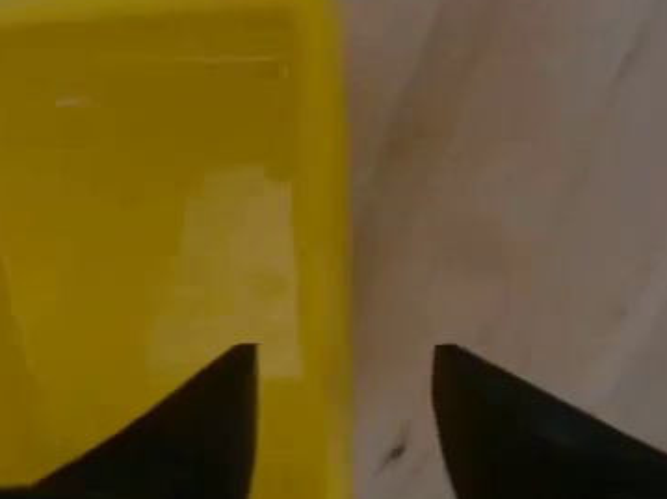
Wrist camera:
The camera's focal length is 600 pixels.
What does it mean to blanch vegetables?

Boil briefly, then chill in ice water.

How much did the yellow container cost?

Can't tell from the photo.

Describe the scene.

A dim, blurry close-up looks down on a pale, streaked surface. A yellow container with a raised rim fills the left side, with a lighter patch visible inside it. Two dark gripper fingers reach in from the bottom edge.

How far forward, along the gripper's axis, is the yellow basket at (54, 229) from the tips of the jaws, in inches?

3.2

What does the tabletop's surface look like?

It is pale pinkish-beige with soft, darker diagonal streaks, a bit like marble.

